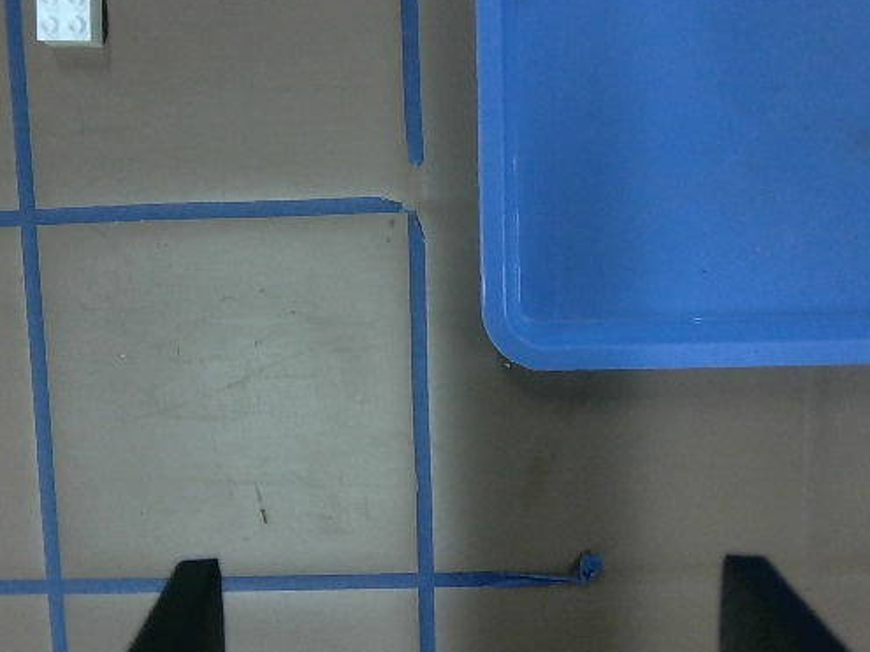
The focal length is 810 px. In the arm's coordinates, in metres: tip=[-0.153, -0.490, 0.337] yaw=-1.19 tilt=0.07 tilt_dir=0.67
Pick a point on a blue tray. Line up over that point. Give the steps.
Blue tray: at (726, 76)
Spot straight below the gripper: (447, 337)
Offset right in the image ≈ 0.168 m
Offset up in the image ≈ 0.154 m
Image right, in the arm's axes = (cos(yaw), sin(yaw)) = (cos(-1.19), sin(-1.19)) = (0.372, -0.928)
Image up, in the arm's axes = (-sin(yaw), cos(yaw)) = (0.928, 0.372)
Move = offset right * image right + offset up * image up = 0.168 * (0.372, -0.928) + 0.154 * (0.928, 0.372) = (0.205, -0.099) m
Target = tip + move = (-0.153, -0.490) + (0.205, -0.099) = (0.052, -0.589) m
Distance to move = sqrt(0.205^2 + (-0.099)^2) = 0.228 m
Lined up before moving (within 0.02 m)? 0.228 >= 0.02, so no
